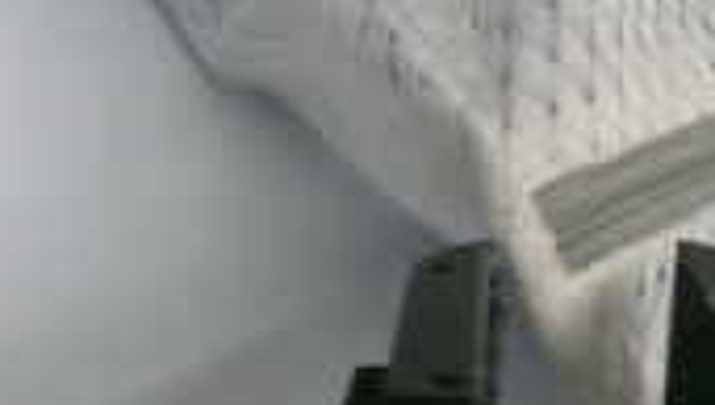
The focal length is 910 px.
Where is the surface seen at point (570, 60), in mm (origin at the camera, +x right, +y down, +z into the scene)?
(38, -25, 159)

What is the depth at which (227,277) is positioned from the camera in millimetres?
189

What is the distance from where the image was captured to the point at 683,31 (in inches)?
6.86

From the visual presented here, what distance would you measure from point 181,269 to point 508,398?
73 mm

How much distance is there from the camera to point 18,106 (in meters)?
0.20

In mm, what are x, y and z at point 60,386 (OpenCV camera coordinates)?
(-49, 32, 162)

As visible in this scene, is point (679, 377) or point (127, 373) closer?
point (679, 377)

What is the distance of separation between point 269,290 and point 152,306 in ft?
0.08

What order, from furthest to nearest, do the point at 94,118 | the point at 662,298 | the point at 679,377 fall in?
the point at 94,118 → the point at 662,298 → the point at 679,377

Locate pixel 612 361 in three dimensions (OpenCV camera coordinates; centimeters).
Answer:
(3.8, 2.4, 13.1)

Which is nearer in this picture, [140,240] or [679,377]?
[679,377]

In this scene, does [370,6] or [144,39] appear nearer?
[370,6]

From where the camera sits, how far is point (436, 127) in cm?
15.5

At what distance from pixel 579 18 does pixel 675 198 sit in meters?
0.04

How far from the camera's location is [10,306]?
6.66 inches

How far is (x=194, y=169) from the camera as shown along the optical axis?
0.20 metres

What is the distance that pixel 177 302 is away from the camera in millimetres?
181

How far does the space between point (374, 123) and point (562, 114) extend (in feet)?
0.12

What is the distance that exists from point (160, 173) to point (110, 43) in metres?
0.04

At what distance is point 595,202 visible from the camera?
14.8 cm

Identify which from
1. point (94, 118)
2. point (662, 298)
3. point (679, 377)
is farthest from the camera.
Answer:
point (94, 118)

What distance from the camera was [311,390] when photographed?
17.8 cm

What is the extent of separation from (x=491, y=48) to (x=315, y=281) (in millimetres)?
67
